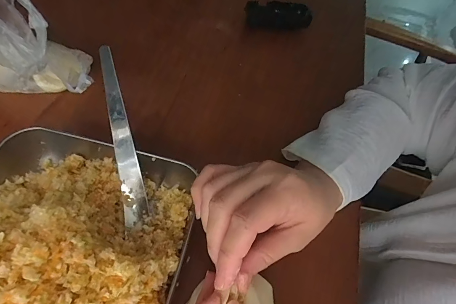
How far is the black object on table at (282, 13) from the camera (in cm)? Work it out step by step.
Endpoints: (245, 15), (312, 15)
True size ≈ 11.4 cm
Apparent size = 312 - 245 = 67 px
Focal length ≈ 290 px
Distance from the camera = focal length · true size / apparent size = 290 · 11.4 / 67 = 49.3 cm
